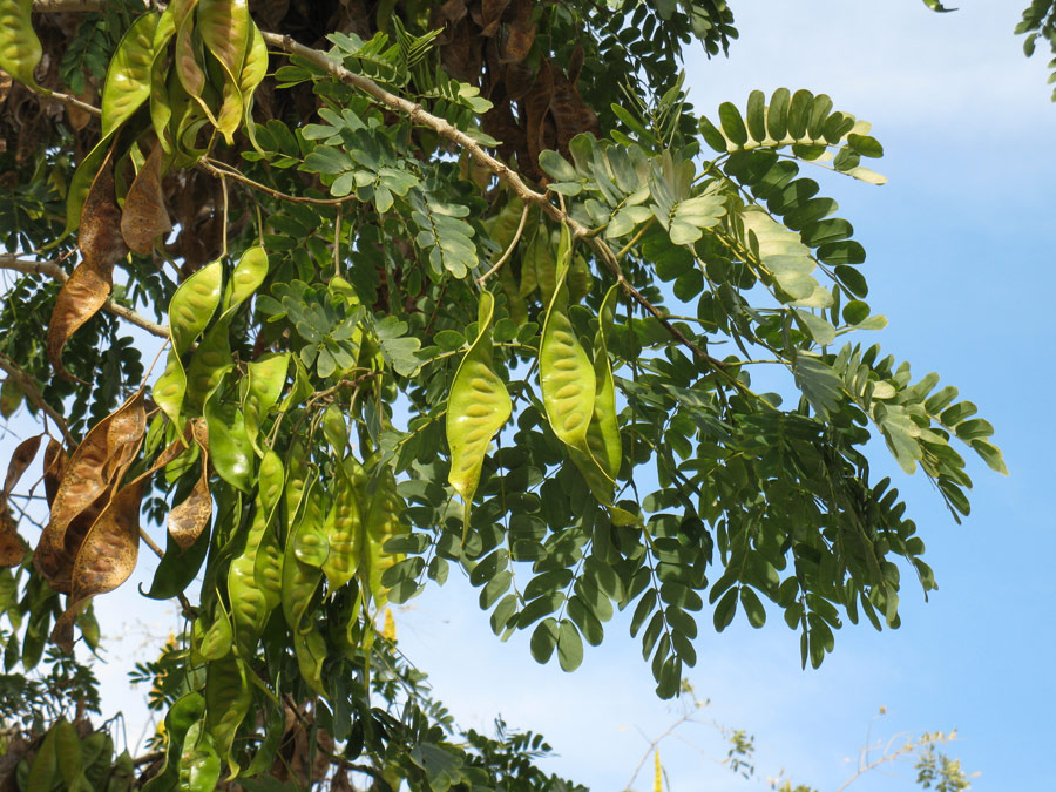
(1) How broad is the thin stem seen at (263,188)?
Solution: approximately 3mm
